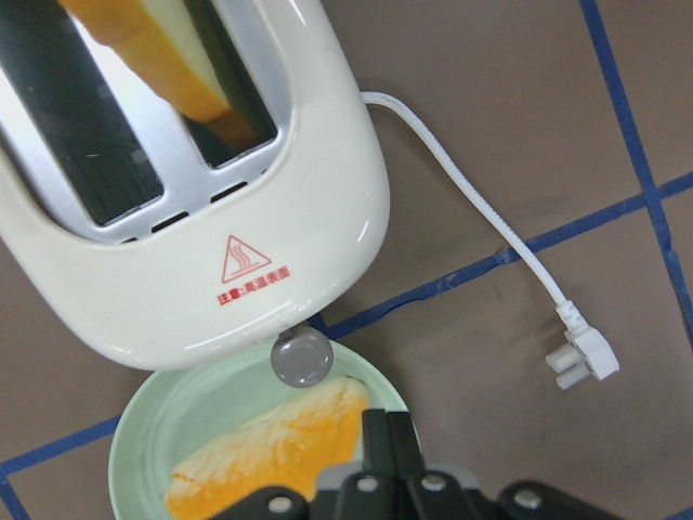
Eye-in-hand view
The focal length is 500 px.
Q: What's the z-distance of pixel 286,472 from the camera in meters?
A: 0.295 meters
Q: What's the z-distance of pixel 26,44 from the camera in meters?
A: 0.175 meters
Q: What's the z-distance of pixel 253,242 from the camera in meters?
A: 0.165 meters
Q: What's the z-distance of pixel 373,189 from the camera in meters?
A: 0.170 meters
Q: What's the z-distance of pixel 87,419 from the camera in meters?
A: 0.331 meters
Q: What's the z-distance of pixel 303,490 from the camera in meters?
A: 0.297 meters
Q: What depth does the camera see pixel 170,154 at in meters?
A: 0.164 meters
